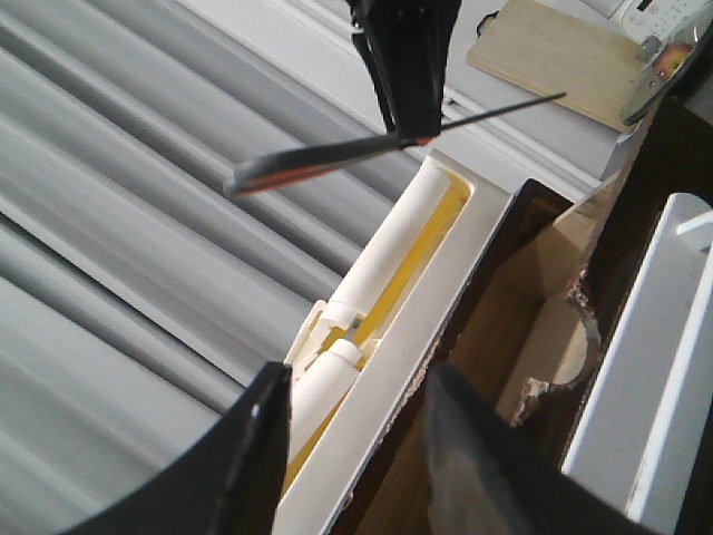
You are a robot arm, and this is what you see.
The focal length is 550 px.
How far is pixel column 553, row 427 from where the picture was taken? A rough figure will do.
Roughly 20 centimeters.
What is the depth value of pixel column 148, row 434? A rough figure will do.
Roughly 77 centimeters.
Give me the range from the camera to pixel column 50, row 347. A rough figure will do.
Roughly 79 centimeters.
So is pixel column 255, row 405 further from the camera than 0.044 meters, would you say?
Yes.
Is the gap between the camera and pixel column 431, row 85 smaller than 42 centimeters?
Yes.
